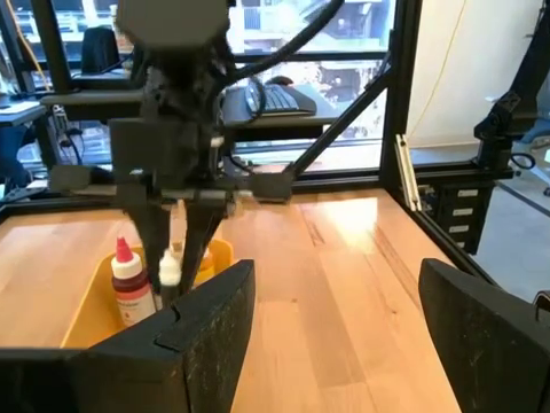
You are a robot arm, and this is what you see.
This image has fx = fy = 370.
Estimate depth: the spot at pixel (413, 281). Around 19.5 inches
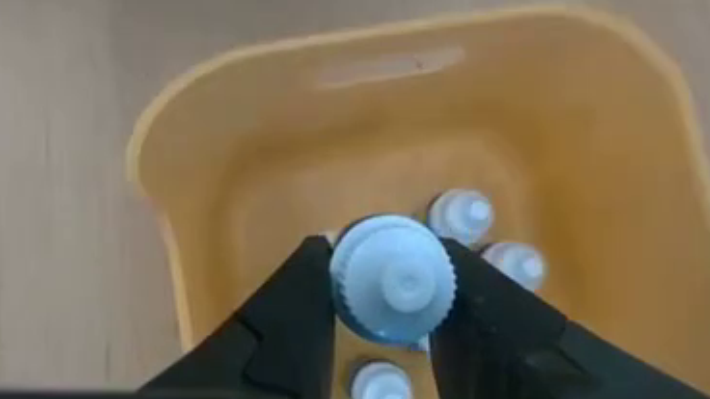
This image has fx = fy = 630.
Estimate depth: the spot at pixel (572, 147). Around 8.2 inches
